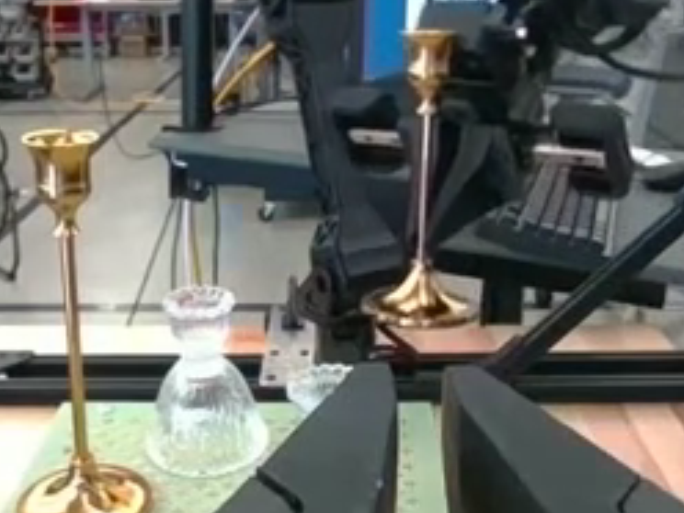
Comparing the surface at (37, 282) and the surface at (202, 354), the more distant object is the surface at (37, 282).
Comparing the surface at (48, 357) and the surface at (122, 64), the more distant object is the surface at (122, 64).
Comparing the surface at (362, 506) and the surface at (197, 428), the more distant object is the surface at (197, 428).
